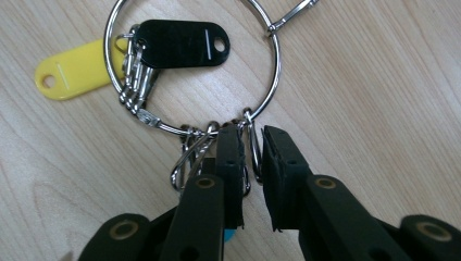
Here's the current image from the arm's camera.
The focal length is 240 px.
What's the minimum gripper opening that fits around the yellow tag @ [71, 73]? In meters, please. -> The yellow tag @ [71, 73] is roughly 0.021 meters across.
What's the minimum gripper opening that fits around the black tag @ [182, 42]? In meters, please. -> The black tag @ [182, 42] is roughly 0.022 meters across.
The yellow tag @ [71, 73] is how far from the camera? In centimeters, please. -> The distance from the camera to the yellow tag @ [71, 73] is 11.2 centimeters.
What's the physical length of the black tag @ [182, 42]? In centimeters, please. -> The longest side of the black tag @ [182, 42] is approximately 4.4 centimeters.
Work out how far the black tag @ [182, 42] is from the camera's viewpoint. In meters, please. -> The estimated depth of the black tag @ [182, 42] from the camera is 0.114 meters.
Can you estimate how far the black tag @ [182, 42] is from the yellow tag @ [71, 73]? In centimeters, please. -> A straight line from the yellow tag @ [71, 73] to the black tag @ [182, 42] would be 5.5 centimeters long.
